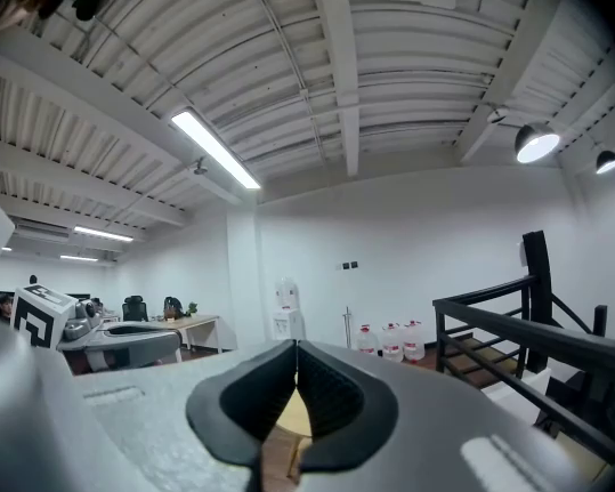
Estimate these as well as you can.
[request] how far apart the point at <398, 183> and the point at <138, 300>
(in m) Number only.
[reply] 5.318
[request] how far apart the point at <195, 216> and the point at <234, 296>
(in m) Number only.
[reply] 1.829
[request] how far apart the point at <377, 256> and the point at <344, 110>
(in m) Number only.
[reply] 1.734
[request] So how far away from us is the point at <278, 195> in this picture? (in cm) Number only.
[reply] 260.8
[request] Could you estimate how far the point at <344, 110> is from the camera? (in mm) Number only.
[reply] 1209
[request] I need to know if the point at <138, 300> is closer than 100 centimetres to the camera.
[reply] No
